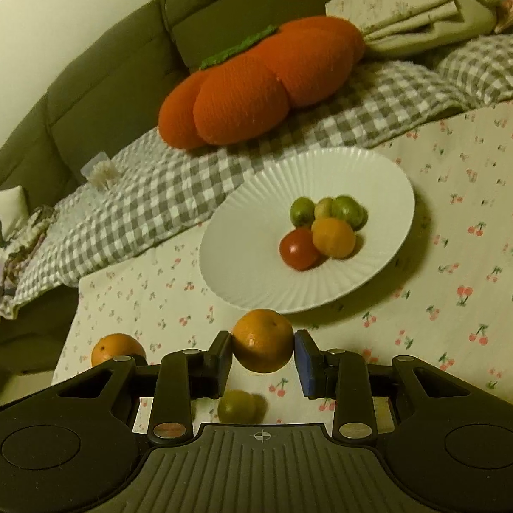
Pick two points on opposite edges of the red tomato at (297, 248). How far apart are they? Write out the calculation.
Physical span ~ 3.6 cm
Edge pixels: (290, 232), (308, 270)
Span in the image = sqrt((308 - 290)**2 + (270 - 232)**2) = 42 px
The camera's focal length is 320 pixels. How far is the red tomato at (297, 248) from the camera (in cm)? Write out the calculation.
Depth = focal length * physical span / span in the image = 320 * 3.6 / 42 = 27.4 cm
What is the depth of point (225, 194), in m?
0.41
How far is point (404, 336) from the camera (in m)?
0.20
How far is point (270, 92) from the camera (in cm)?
33.9
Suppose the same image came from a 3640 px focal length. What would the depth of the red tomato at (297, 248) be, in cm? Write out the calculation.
Depth = focal length * physical span / span in the image = 3640 * 3.6 / 42 = 312.0 cm
